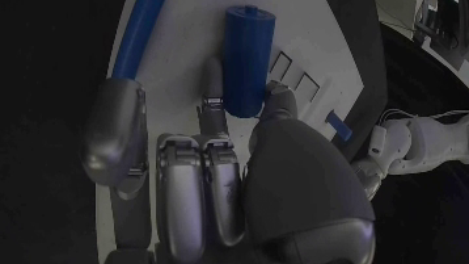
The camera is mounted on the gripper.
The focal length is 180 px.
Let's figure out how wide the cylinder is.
0.031 metres

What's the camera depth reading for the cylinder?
0.107 metres

